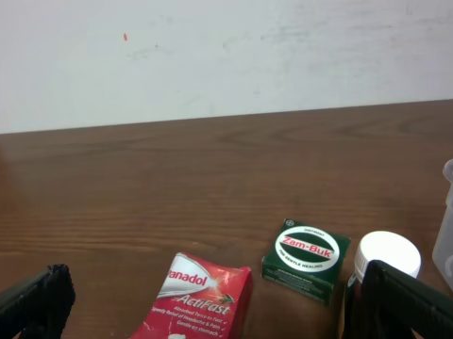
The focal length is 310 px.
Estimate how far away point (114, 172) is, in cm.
48.1
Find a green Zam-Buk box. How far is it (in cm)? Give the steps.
Location: (303, 262)
Edges: (273, 246), (339, 271)
Size in pixels = √((339 − 273)² + (271 − 246)²) = 71 px
True size ≈ 5.9 cm
Distance from the camera = focal length × true size / size in pixels = 310 × 5.9 / 71 = 25.8 cm
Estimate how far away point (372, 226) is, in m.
0.32
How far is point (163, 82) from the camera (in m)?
0.60
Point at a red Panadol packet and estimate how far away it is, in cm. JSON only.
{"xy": [200, 305], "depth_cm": 22.9}
